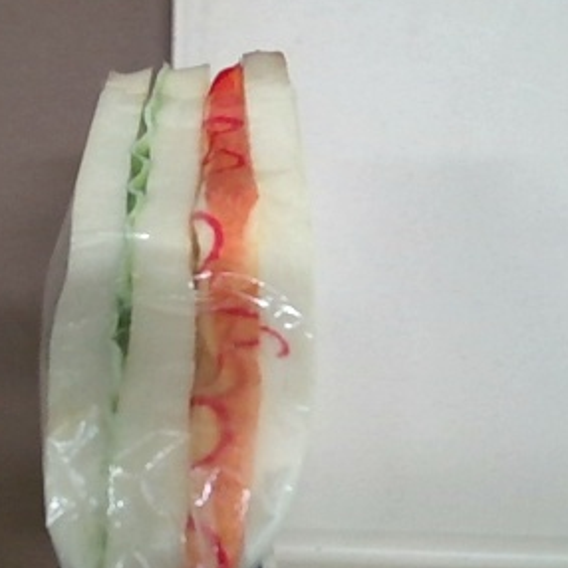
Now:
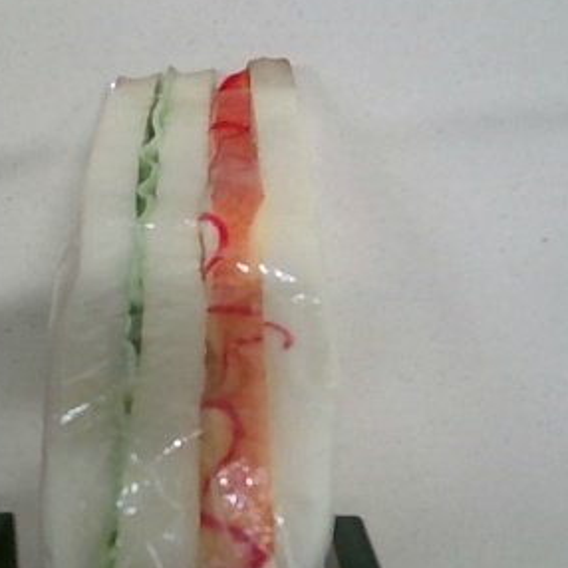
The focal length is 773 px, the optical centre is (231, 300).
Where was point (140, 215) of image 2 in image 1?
moved
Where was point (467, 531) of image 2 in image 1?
[530, 473]
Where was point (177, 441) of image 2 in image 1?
moved
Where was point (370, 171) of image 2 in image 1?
[492, 220]
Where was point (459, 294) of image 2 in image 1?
[543, 309]
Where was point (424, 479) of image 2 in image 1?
[504, 434]
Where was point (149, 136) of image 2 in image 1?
moved
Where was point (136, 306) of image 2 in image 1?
moved
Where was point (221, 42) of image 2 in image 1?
[402, 124]
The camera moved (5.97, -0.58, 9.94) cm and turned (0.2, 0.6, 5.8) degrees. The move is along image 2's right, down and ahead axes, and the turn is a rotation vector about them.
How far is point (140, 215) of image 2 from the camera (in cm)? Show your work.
Match in image 1: it moved, so can't triangulate
Depth ≈ 15.6 cm
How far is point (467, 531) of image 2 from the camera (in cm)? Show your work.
Match in image 1: (530, 473)
Lens distortion: small
With the camera's turn undone = (530, 473) rotated by (-0.2, -0.6, -5.8) degrees = (537, 445)
Shift in y = 445 − 531 = -86 px
Pixels from centre = 445 − 300 = 145 px
Depth = (focal length × move down − pixels from centre × move ahead) / shift = (773 × (-0.58) − 145 × 9.94) / (-86) = (-448.34 − 1441.3) / (-86) = -1889.64 / (-86) = 22.0 cm
